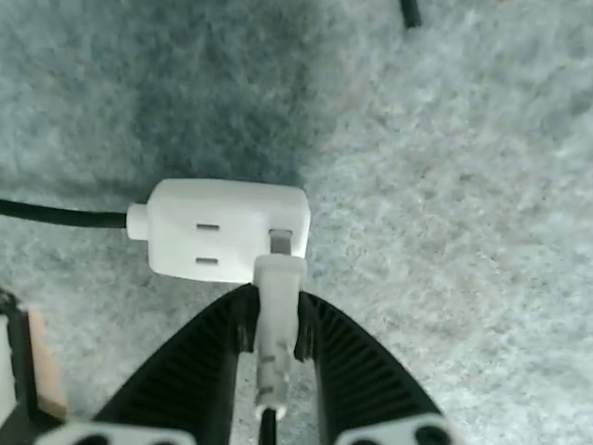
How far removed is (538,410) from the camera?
0.553 feet

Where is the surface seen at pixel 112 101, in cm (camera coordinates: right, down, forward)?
(-4.4, -2.9, 10.3)

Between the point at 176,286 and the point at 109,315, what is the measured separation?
0.086 feet

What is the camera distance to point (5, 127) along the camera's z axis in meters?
0.106

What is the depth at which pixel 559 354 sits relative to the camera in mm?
152

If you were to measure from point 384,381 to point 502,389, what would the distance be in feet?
0.328

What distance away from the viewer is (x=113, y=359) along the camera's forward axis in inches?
5.89

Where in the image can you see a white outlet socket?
(218,231)

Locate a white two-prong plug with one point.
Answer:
[276, 280]

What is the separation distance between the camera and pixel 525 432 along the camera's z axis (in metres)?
0.176

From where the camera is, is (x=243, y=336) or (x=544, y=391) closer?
(x=243, y=336)

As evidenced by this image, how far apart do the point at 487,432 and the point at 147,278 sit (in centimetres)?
15.2

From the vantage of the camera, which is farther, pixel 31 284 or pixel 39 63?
pixel 31 284

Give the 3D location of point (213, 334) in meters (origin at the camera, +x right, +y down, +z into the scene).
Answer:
(-0.020, 0.027, 0.104)

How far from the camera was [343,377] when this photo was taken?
0.092 m

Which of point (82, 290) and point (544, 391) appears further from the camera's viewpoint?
point (544, 391)

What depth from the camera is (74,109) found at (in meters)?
0.103

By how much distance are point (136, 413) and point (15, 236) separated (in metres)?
0.070

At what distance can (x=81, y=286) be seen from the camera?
13.1 cm
